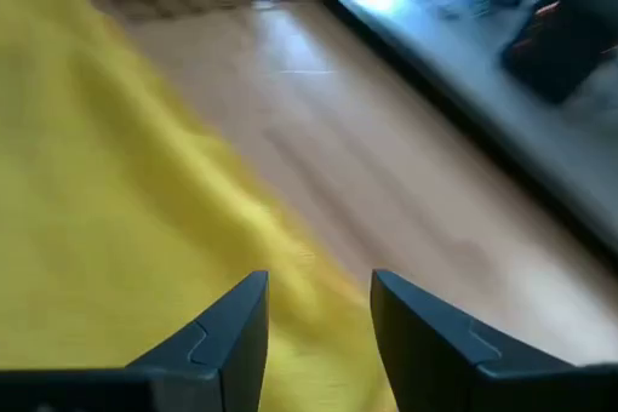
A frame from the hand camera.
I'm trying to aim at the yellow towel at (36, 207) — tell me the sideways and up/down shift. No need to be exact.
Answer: left 121 millimetres, then up 0 millimetres
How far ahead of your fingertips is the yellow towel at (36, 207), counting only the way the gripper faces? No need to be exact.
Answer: 68 millimetres
